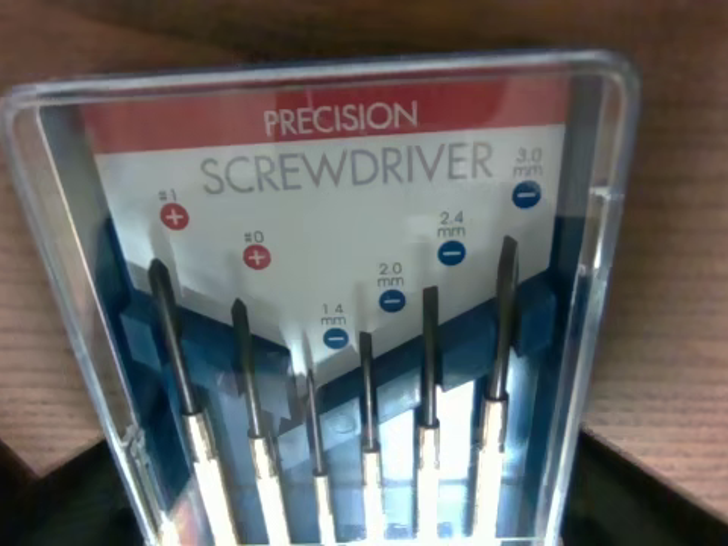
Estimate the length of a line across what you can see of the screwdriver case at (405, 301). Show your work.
Actual size ≈ 8.9 cm
Edges: (60, 312), (604, 296)
Apparent size = sqrt((604 - 60)^2 + (312 - 296)^2) = 544 px
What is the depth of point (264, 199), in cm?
6.9
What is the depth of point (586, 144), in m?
0.07
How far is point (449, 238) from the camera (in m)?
0.07
